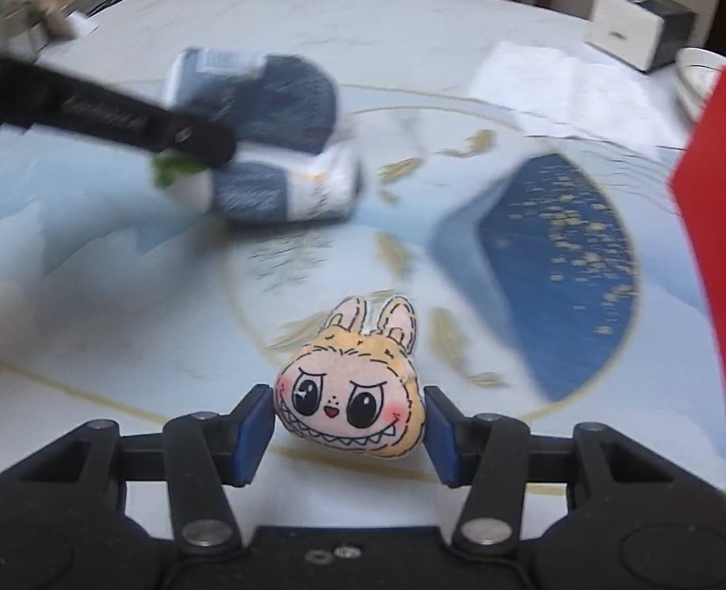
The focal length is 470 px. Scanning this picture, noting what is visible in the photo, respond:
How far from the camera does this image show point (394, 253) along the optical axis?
256 millimetres

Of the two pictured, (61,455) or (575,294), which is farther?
(575,294)

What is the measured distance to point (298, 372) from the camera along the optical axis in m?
0.140

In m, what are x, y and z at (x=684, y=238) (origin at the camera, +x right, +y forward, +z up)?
(0.221, 0.270, 0.037)

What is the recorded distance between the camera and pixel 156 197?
0.284 m

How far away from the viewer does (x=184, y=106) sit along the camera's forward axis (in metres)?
0.206

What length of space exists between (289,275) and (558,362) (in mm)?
143

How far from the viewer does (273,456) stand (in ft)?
0.619

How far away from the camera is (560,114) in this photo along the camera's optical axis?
346 millimetres

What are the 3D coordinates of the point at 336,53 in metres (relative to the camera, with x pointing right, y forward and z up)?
(-0.024, 0.404, 0.226)

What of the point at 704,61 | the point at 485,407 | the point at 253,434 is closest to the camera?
the point at 253,434

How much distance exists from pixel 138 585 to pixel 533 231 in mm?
269

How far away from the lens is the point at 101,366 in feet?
0.689

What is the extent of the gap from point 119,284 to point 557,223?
0.262m

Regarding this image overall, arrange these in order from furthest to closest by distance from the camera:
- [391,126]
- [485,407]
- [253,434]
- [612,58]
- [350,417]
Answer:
[612,58] > [391,126] > [485,407] > [350,417] > [253,434]

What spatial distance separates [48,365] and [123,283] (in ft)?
0.209

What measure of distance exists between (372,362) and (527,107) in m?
0.305

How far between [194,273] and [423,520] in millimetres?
171

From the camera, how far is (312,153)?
252 mm

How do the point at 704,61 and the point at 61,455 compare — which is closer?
the point at 61,455

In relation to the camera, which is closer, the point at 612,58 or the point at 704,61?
the point at 704,61

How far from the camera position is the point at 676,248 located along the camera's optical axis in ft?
0.867

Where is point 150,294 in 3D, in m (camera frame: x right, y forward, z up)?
(-0.114, 0.238, 0.000)
